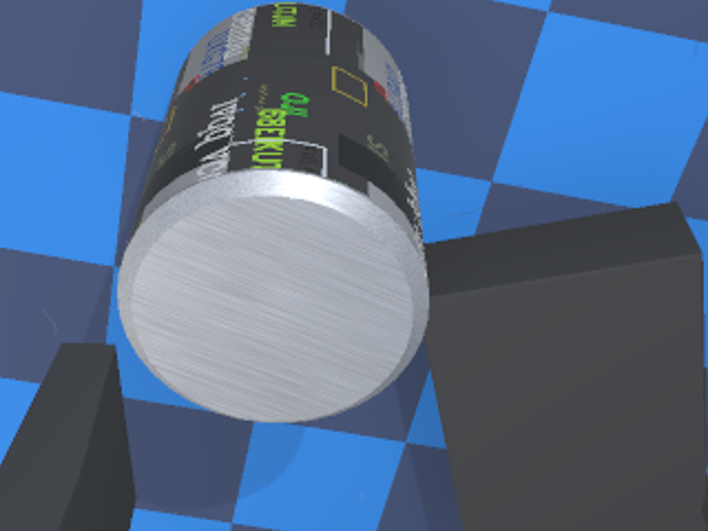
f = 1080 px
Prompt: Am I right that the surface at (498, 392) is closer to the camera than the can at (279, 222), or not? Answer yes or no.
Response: No

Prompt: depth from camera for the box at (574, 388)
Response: 36.8 cm

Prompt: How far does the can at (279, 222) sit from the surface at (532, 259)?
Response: 13.6 cm

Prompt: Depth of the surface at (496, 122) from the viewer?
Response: 34.8 cm

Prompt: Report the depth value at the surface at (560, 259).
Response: 34.9 cm

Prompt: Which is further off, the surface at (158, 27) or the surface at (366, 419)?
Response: The surface at (366, 419)

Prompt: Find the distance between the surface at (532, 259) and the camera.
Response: 35.2 cm

